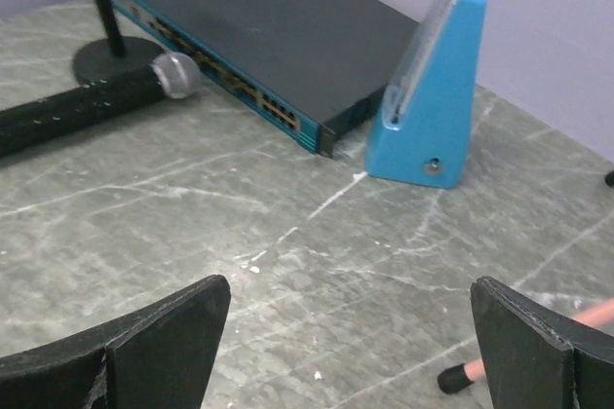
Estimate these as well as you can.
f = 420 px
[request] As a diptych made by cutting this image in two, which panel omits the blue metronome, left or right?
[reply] left
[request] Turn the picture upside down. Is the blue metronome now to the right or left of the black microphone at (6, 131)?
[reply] left
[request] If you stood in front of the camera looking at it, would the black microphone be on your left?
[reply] no
